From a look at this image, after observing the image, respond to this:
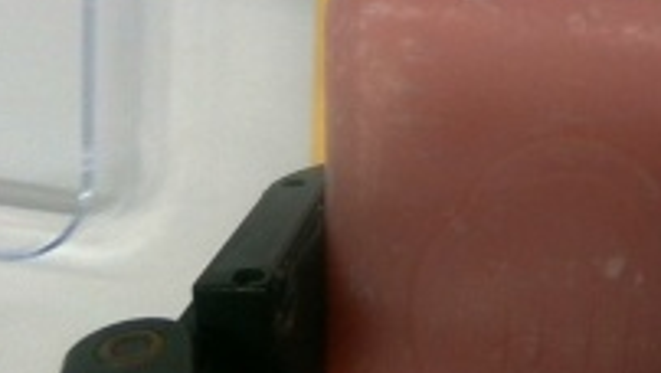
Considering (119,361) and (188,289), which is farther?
(188,289)

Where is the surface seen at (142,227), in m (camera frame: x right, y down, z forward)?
(-0.050, 0.011, 0.207)

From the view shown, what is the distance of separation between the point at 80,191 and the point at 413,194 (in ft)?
0.503

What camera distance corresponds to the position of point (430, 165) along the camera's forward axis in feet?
0.245

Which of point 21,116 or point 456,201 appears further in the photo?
point 21,116

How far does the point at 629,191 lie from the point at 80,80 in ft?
0.544

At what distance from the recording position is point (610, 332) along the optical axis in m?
0.074

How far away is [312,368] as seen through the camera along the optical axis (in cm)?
8.2

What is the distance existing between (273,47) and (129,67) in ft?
0.130

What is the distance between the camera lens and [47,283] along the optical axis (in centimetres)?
21.9

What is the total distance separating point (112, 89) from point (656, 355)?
6.41 inches

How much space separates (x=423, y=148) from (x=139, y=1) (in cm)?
14.0

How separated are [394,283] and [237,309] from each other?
0.017m

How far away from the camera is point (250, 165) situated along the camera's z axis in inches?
7.65

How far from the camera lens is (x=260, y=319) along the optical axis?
7.3 cm

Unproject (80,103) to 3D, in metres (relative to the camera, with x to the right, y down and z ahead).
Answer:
(-0.065, -0.022, 0.204)

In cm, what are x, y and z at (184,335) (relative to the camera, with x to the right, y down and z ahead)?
(-1.4, 1.5, 7.5)

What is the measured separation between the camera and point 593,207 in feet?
0.236

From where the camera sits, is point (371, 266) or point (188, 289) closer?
point (371, 266)

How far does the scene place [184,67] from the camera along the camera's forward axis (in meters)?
0.194

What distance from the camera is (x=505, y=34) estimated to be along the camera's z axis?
71 mm
